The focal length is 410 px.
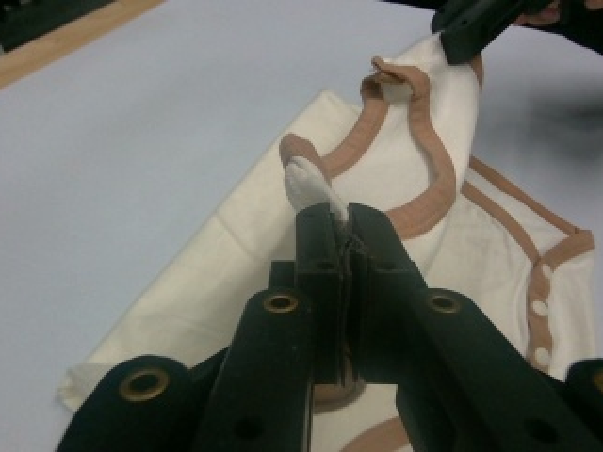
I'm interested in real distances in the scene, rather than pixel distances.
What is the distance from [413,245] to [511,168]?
189 millimetres

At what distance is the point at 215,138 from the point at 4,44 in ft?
6.360

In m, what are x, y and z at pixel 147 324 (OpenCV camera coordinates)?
(-0.078, 0.050, 0.206)

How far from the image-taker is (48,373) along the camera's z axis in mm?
189

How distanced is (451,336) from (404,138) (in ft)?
0.418

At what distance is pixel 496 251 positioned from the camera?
0.797 feet

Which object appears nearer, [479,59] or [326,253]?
[326,253]

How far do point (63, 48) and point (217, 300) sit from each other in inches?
15.90

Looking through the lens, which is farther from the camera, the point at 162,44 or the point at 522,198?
the point at 162,44

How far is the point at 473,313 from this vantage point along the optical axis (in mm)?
69

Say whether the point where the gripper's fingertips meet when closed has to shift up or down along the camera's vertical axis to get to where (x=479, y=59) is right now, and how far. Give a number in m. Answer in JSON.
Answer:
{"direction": "up", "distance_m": 0.096}

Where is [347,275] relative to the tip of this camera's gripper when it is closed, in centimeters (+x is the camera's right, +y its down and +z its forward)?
(0.0, 0.4, -2.7)

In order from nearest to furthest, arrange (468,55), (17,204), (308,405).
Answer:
(308,405)
(468,55)
(17,204)

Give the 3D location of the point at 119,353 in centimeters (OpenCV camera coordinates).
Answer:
(-8.8, 6.2, 19.6)

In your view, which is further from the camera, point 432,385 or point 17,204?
point 17,204

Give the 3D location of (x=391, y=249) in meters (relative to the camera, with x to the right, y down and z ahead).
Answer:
(0.019, 0.005, 0.088)

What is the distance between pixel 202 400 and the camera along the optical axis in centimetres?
6.0

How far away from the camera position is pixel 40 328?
0.204 meters

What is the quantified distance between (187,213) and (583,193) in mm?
271

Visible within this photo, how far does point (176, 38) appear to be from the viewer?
0.428 m

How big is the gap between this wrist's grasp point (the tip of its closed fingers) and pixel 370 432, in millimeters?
103

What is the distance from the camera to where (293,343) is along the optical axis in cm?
6.3

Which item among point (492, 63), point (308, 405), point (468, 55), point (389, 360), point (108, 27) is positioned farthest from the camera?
point (108, 27)

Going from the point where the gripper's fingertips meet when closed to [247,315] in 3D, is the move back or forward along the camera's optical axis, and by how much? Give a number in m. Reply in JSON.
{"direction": "back", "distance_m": 0.043}

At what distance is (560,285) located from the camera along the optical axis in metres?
0.228

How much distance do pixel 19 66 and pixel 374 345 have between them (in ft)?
1.646

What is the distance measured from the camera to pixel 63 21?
6.067 ft
